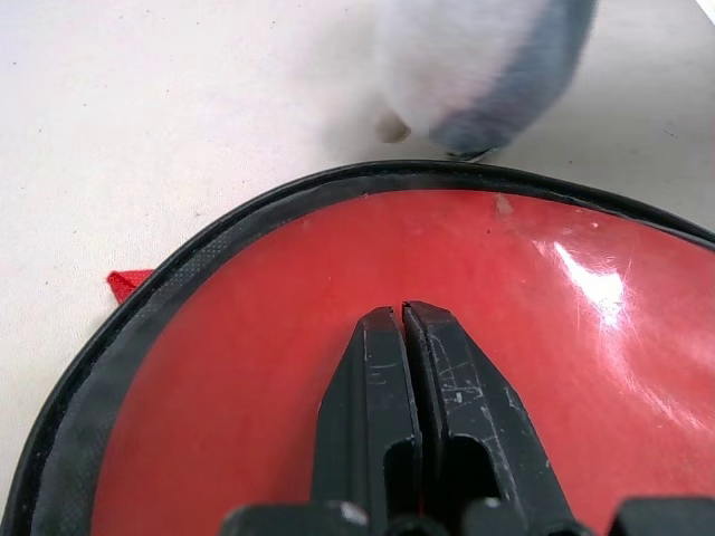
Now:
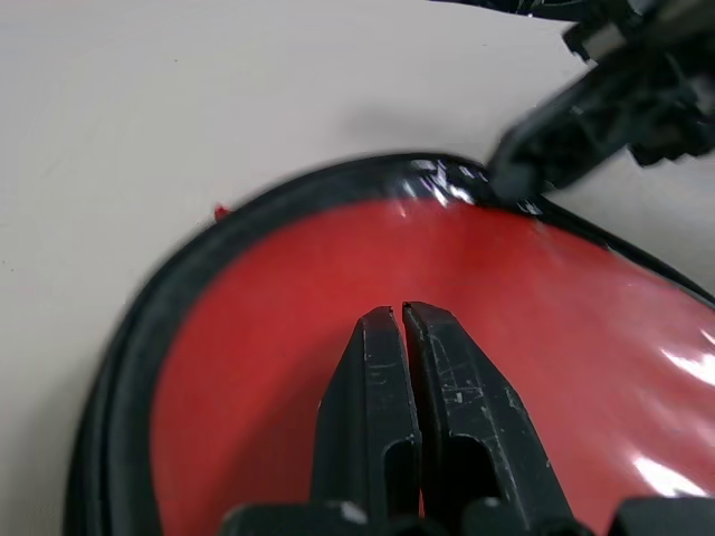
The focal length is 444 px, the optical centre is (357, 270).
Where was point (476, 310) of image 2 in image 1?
[364, 261]
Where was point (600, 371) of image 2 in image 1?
[514, 295]
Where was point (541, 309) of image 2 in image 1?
[441, 239]
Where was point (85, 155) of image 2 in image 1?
out of view
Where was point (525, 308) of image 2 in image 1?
[423, 242]
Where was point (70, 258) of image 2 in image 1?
out of view
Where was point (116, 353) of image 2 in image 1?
on the gripper
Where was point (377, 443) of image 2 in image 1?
on the gripper
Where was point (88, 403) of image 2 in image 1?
on the gripper
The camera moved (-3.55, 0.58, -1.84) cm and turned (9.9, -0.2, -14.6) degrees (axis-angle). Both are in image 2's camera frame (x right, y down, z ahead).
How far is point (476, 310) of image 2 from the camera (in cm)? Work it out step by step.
Same point in image 1: (364, 261)
Lens distortion: small
With the camera's turn undone = (364, 261) rotated by (-9.9, 0.2, 14.6) degrees = (358, 340)
Parallax in x = 358 − 476 = -118 px
Pixels from centre = 358 − 357 = 1 px
Depth = (focal length × move right − pixels from centre × move ahead) / parallax = (444 × (-3.55) − 1 × (-1.84)) / (-118) = (-1576.2 − (-1.84)) / (-118) = -1574.36 / (-118) = 13.3 cm
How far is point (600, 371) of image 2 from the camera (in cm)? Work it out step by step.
Same point in image 1: (514, 295)
Lens distortion: small
With the camera's turn undone = (514, 295) rotated by (-9.9, 0.2, 14.6) degrees = (499, 414)
Parallax in x = 499 − 600 = -101 px
Pixels from centre = 499 − 357 = 142 px
Depth = (focal length × move right − pixels from centre × move ahead) / parallax = (444 × (-3.55) − 142 × (-1.84)) / (-101) = (-1576.2 − (-261.28)) / (-101) = -1314.92 / (-101) = 13.0 cm
